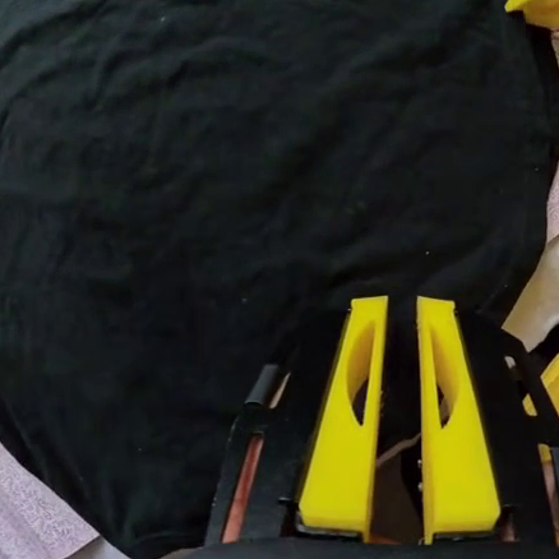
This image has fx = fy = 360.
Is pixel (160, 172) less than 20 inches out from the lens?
Yes.

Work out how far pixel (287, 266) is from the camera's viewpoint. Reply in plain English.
Pixel (287, 266) lies at roughly 8.7 inches from the camera.

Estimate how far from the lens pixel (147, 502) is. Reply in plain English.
Pixel (147, 502) has a depth from the camera of 9.0 inches.

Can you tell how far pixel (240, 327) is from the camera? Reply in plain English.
Seen from the camera, pixel (240, 327) lies at a depth of 8.8 inches.

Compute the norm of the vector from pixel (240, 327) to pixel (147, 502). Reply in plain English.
The direct distance between pixel (240, 327) and pixel (147, 502) works out to 5.9 inches.

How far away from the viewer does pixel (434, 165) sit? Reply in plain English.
Pixel (434, 165) sits 8.2 inches from the camera.

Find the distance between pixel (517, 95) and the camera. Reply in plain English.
From the lens, pixel (517, 95) is about 8.0 inches away.

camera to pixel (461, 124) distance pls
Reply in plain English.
In this image, the depth of pixel (461, 124) is roughly 8.1 inches.

